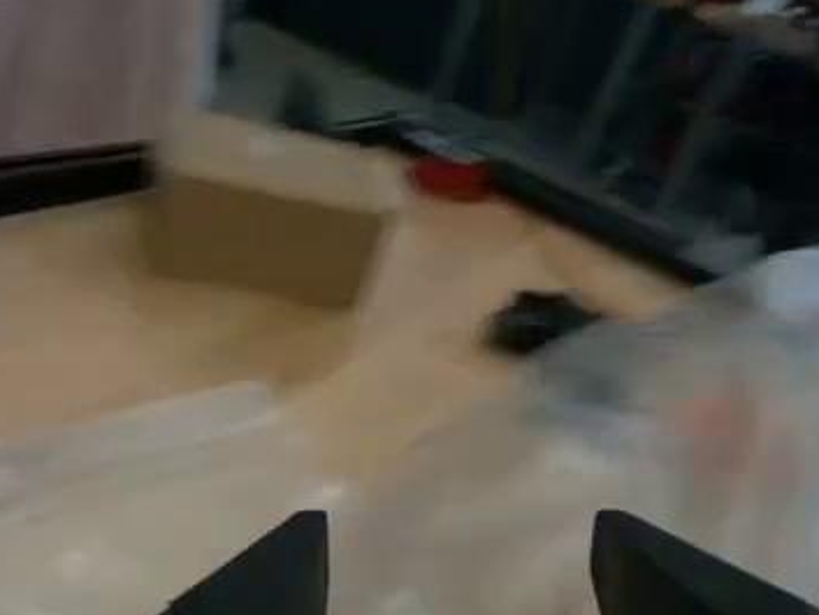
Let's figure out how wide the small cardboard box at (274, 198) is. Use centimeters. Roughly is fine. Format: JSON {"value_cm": 10}
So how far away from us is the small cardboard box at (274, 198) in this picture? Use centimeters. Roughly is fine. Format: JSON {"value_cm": 34}
